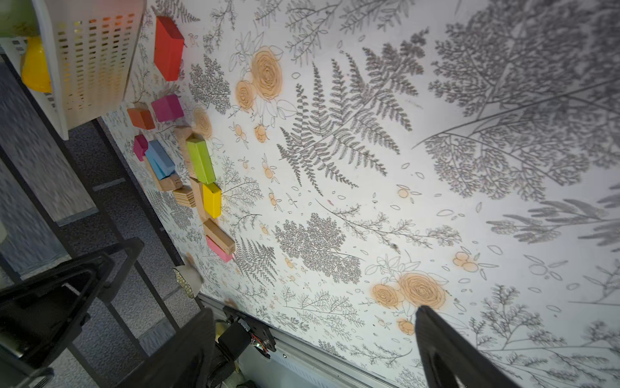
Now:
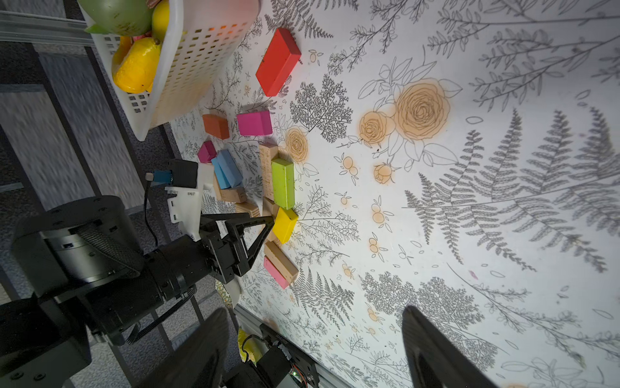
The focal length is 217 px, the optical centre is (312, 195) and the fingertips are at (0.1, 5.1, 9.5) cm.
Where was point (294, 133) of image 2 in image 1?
[198, 111]
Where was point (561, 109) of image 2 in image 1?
[333, 57]
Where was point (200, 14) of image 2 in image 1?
[70, 7]
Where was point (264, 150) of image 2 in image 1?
[178, 132]
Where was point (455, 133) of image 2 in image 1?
[289, 88]
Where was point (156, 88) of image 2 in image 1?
[54, 82]
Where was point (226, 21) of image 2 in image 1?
[108, 13]
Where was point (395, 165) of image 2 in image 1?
[265, 124]
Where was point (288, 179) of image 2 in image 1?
[202, 156]
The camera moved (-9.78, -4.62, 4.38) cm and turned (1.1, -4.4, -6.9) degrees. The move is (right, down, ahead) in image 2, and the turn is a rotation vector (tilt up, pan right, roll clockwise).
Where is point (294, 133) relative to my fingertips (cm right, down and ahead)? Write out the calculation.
Same point in image 1: (198, 111)
Lens distortion: small
Without the rotation = (198, 111) rotated by (-1.1, 4.4, 6.9) degrees = (229, 107)
Shift in x = 229 - 294 = -65 px
Pixels from centre = 229 - 312 = -83 px
Depth = (focal length * move right - pixels from centre * move ahead) / shift = (217 * (-9.78) - (-83) * 4.38) / (-65) = (-2122.26 - (-363.54)) / (-65) = -1758.72 / (-65) = 27.1 cm
Right of the camera: about -2.3 cm
Down from the camera: about -7.3 cm
From the fingertips = (right, down, depth) - fingertips = (-2.3, -7.3, 27.1) - (0.1, 5.1, 9.5) = (-2.4, -12.4, 17.6) cm
Between the fingers? no
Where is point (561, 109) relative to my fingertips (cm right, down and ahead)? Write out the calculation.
Same point in image 1: (333, 57)
Lens distortion: small
Without the rotation = (333, 57) rotated by (-1.1, 4.4, 6.9) degrees = (366, 65)
Shift in x = 366 - 561 = -195 px
Pixels from centre = 366 - 312 = 54 px
Depth = (focal length * move right - pixels from centre * move ahead) / shift = (217 * (-9.78) - 54 * 4.38) / (-195) = (-2122.26 - 236.52) / (-195) = -2358.78 / (-195) = 12.1 cm
Right of the camera: about 13.9 cm
Down from the camera: about -4.5 cm
From the fingertips = (right, down, depth) - fingertips = (13.9, -4.5, 12.1) - (0.1, 5.1, 9.5) = (13.8, -9.6, 2.6) cm
Between the fingers? no
